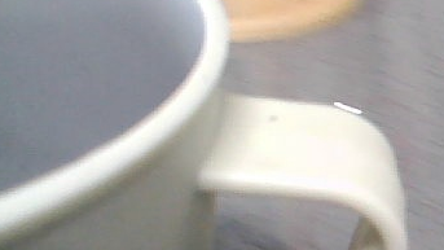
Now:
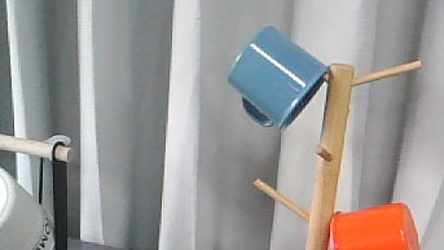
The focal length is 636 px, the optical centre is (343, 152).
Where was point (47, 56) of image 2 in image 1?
out of view
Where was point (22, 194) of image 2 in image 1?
out of view
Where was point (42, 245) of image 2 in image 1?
out of view
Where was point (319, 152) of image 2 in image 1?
out of view
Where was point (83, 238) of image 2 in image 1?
out of view
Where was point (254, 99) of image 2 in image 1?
out of view
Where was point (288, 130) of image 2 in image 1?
out of view
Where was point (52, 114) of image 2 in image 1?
out of view
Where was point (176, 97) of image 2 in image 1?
out of view
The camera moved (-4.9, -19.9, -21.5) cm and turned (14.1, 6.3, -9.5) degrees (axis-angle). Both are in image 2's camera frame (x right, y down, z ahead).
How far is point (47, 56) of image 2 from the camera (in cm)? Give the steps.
Match in image 1: out of view, so can't triangulate
Depth by eye ≈ 73.9 cm
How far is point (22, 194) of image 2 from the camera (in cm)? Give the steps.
Match in image 1: out of view, so can't triangulate
Depth by eye ≈ 55.5 cm
